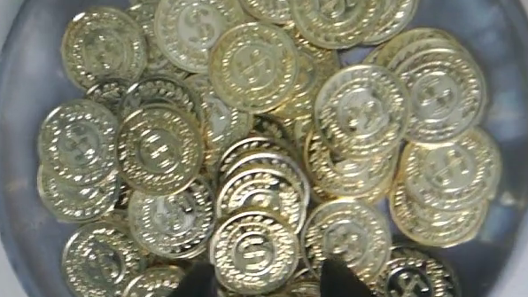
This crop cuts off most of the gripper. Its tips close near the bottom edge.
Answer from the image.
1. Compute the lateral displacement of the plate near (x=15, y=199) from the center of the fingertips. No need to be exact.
Left 10 centimeters
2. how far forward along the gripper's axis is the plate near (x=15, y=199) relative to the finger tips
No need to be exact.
6 centimeters
